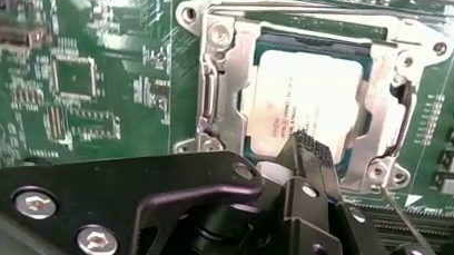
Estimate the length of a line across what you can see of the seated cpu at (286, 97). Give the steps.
Actual span ≈ 4.5 cm
Edges: (242, 91), (358, 108)
Span in pixels = √((358 - 242)² + (108 - 91)²) = 117 px
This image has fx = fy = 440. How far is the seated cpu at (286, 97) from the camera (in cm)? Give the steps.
Depth = focal length × actual span / span in pixels = 440 × 4.5 / 117 = 16.9 cm
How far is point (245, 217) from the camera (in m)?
0.111
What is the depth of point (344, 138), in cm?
17.6
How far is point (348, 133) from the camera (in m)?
0.174
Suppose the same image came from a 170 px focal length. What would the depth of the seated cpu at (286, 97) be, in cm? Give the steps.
Depth = focal length × actual span / span in pixels = 170 × 4.5 / 117 = 6.5 cm
